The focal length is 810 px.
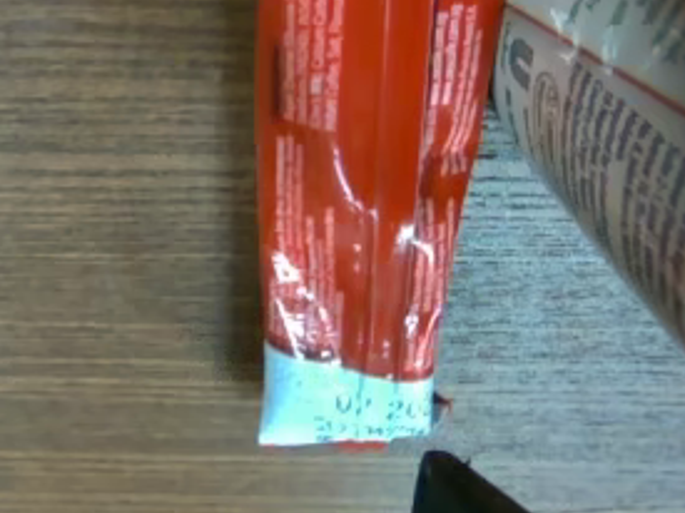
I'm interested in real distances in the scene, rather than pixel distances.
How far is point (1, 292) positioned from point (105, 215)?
23 mm

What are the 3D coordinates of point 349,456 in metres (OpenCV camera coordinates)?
(0.000, 0.040, 0.172)

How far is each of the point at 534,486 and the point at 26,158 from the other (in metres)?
0.133

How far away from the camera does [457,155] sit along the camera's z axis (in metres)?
0.113

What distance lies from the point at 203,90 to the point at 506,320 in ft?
0.242

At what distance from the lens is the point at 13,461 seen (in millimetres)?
151

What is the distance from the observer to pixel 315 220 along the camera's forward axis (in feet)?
0.369

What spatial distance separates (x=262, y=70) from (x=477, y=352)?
78mm

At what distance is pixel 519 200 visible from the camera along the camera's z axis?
14.0 centimetres

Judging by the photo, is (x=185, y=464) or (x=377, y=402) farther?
(x=185, y=464)

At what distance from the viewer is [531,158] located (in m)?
0.111

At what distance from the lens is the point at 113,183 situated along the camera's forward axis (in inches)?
4.66

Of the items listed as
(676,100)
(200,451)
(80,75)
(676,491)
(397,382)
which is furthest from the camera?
(676,491)

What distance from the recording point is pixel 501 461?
0.183 meters

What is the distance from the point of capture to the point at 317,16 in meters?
0.097

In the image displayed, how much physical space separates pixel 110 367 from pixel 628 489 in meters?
0.121

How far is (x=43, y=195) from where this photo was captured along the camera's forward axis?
11.7 centimetres

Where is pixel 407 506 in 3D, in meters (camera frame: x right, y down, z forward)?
(0.013, 0.054, 0.186)

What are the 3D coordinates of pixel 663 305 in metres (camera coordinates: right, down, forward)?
(0.030, 0.004, 0.087)

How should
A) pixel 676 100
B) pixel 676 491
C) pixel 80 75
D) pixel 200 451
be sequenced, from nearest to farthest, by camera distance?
pixel 676 100, pixel 80 75, pixel 200 451, pixel 676 491

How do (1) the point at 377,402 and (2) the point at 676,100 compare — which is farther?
(1) the point at 377,402

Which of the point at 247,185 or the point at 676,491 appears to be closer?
the point at 247,185

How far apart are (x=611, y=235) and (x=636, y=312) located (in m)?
0.075
